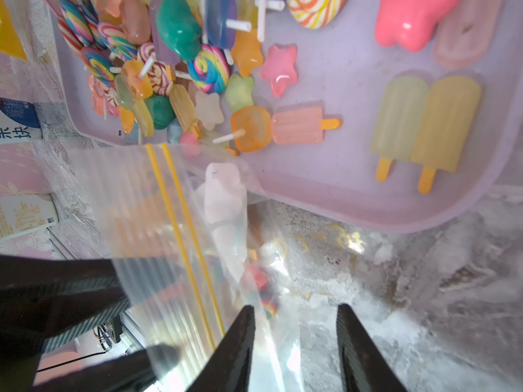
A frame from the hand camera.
Operator: How far do the arm's fingertips sit from the lilac tray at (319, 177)? Reply in plain English.
Robot: The distance from the fingertips to the lilac tray is 60 mm.
